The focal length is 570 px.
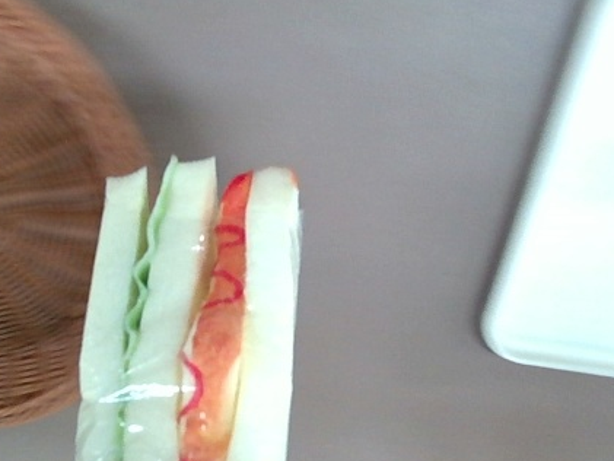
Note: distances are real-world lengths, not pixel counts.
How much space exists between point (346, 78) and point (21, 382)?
302mm

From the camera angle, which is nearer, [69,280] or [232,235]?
[232,235]

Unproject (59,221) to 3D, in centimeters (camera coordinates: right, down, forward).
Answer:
(-16.4, -0.6, 36.4)

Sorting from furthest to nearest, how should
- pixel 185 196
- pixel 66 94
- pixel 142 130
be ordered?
1. pixel 142 130
2. pixel 66 94
3. pixel 185 196

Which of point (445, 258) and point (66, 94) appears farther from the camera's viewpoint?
point (445, 258)

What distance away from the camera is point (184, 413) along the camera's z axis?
0.12 meters

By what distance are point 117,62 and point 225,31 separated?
0.227 ft

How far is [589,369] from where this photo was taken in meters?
0.43

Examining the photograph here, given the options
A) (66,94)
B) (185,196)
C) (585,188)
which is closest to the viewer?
(185,196)

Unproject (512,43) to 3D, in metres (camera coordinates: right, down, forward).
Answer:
(0.124, -0.113, 0.363)

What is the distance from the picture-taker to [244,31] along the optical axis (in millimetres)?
350

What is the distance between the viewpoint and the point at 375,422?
44.2cm

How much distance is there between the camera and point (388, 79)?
1.197 feet

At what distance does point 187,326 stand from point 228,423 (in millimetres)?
24

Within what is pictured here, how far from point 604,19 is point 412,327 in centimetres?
22.6

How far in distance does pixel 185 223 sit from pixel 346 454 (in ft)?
1.20

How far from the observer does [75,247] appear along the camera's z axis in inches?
14.57

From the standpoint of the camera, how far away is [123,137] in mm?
315

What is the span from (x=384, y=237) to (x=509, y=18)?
0.15 meters

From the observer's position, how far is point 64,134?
34.5 cm

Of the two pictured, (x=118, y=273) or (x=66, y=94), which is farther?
(x=66, y=94)

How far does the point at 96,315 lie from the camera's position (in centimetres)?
13.3

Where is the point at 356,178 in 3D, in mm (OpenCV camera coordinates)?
(32, -33, 382)
